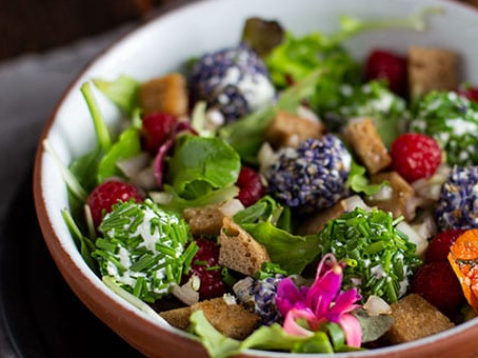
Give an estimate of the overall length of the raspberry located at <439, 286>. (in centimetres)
1.9 cm
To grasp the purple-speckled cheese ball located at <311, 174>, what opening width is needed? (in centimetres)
3.1 cm
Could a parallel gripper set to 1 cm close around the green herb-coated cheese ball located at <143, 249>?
no
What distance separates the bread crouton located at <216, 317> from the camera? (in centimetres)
49.3 cm
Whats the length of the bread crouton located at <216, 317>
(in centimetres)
3.2 cm
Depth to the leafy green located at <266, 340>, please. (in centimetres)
47.7 cm
